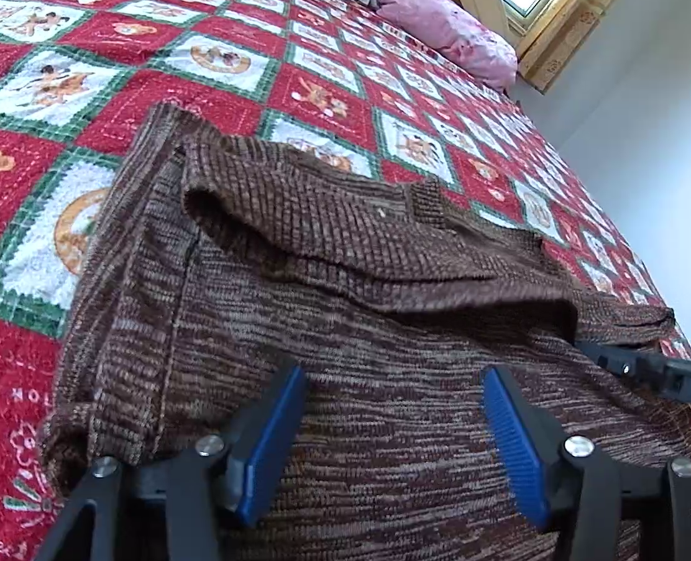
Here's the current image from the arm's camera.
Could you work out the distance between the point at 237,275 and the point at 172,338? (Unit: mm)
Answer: approx. 36 millimeters
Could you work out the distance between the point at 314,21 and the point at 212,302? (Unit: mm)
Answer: approx. 601 millimeters
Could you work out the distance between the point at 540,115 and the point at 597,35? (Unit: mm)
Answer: approx. 595 millimeters
